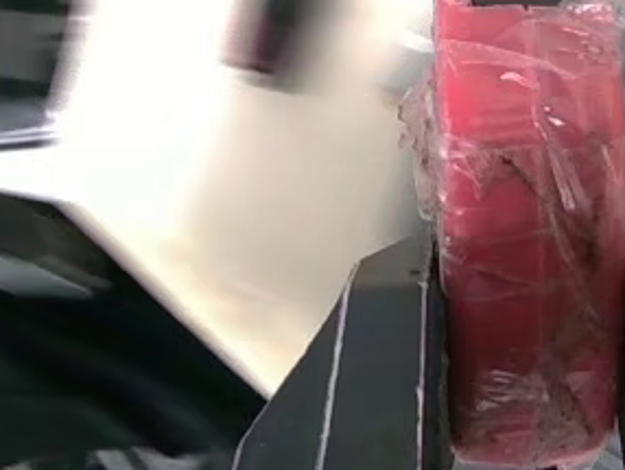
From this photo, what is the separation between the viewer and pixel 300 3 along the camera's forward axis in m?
0.39

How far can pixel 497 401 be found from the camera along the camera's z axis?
0.262 ft

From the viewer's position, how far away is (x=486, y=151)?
0.07 metres

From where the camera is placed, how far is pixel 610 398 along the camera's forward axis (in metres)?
0.08

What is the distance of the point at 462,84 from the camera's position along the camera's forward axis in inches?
2.98

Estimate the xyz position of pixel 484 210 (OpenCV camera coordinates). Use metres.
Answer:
(0.015, -0.002, 0.075)

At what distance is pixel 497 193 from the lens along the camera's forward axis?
0.244 ft

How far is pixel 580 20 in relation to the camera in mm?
76

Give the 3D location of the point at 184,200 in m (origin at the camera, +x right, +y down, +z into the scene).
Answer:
(-0.070, -0.020, 0.494)

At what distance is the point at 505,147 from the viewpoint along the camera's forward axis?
0.07 meters

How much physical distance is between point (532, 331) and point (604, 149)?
18 millimetres

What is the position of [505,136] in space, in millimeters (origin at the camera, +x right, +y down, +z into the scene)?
(17, -9, 74)

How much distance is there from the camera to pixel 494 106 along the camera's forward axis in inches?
2.93
